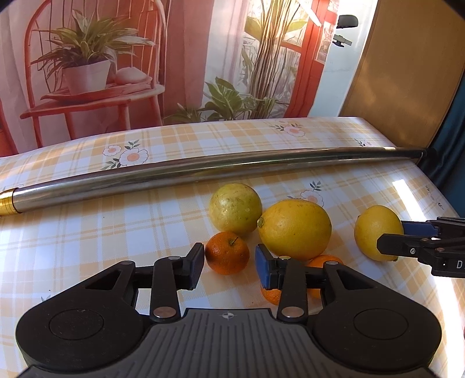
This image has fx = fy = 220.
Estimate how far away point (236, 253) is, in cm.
14.6
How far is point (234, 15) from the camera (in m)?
0.42
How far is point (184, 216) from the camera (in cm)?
20.7
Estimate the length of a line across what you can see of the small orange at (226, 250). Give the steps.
Real size ≈ 3.2 cm
Edges: (223, 231), (231, 274)
Size in the image = √((231 − 223)² + (274 − 231)²) = 44 px
